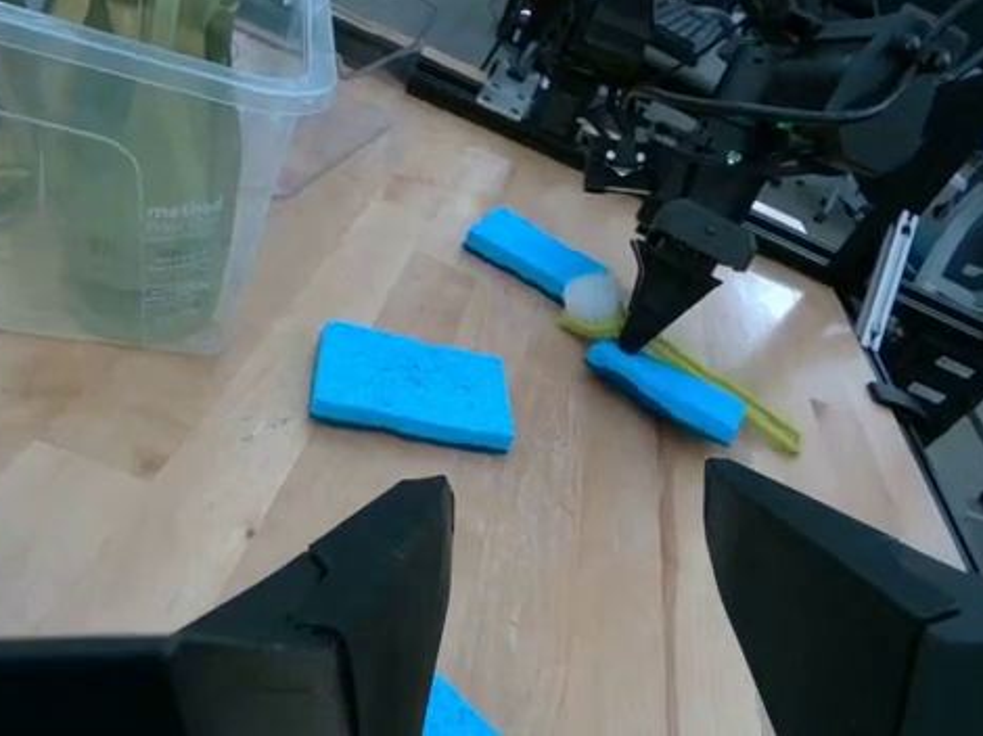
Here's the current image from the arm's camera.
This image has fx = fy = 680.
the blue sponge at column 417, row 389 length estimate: 10 cm
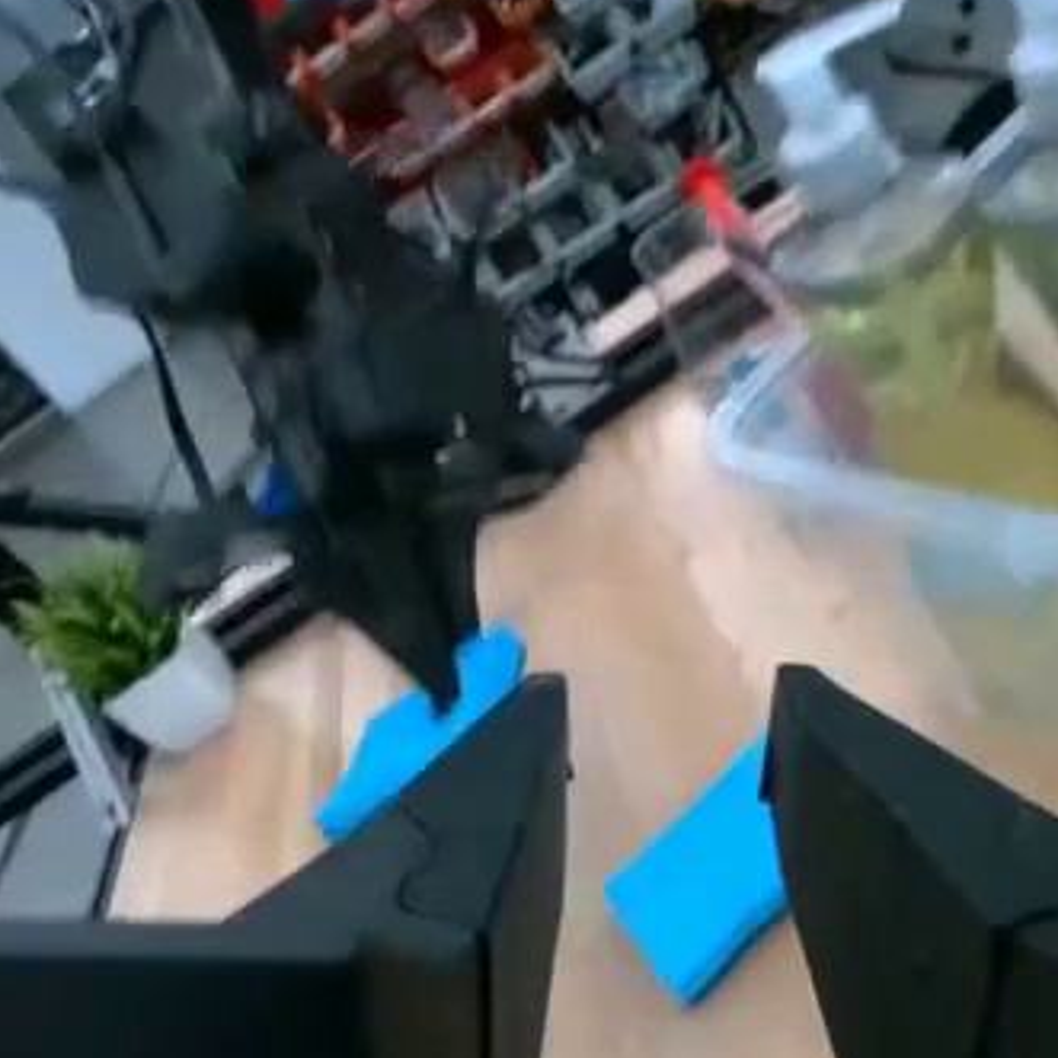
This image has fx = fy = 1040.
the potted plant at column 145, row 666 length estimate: 15 cm
